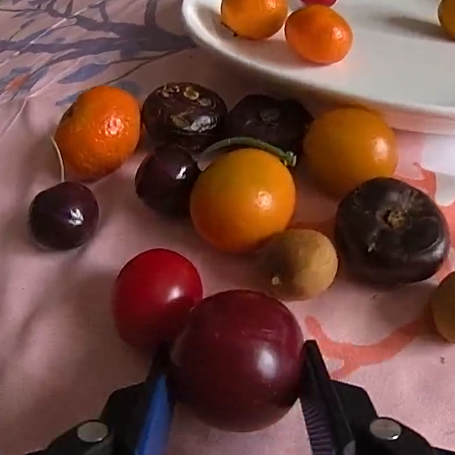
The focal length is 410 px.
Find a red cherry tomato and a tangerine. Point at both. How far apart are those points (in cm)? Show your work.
Red cherry tomato: at (159, 284), depth ≈ 12.0 cm
Tangerine: at (97, 136), depth ≈ 16.1 cm
Gap across the image ≈ 6.9 cm
Depth gap = 16.1 - 12.0 = 4.1 cm
Distance = √(gap across the image² + depth gap²) = √(6.9² + 4.1²) = 8.0 cm
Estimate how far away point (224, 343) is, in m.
0.099
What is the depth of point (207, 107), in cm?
17.5
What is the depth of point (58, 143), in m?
0.166
